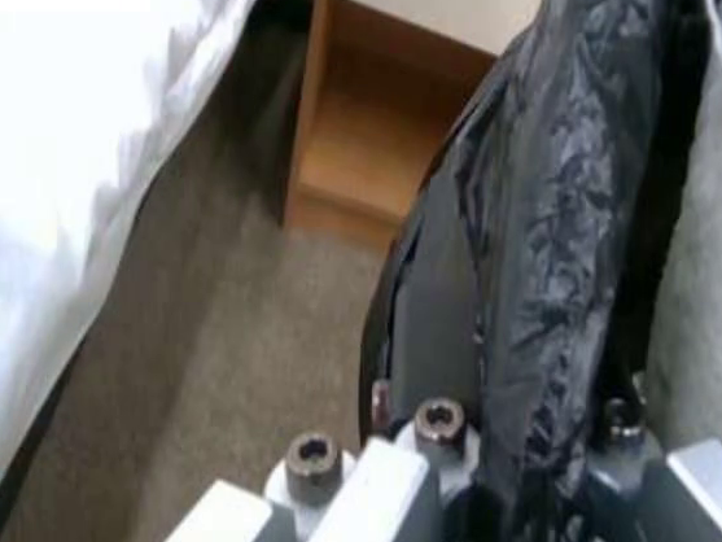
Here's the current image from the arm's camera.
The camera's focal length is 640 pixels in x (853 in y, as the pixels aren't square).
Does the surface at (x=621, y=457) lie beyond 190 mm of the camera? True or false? false
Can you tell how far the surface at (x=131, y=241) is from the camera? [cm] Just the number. 79.1
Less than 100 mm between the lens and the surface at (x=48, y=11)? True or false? false
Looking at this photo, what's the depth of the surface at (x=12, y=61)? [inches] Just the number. 7.6
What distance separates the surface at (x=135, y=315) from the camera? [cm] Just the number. 73.9
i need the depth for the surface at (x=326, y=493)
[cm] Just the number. 9.5
